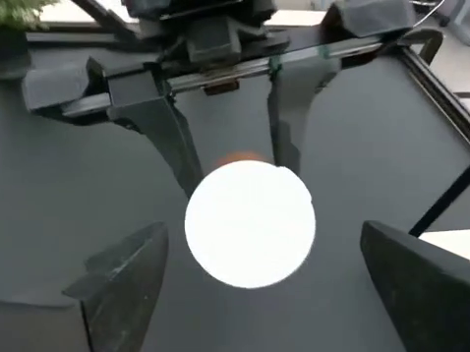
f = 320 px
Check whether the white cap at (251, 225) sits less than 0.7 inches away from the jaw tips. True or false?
true
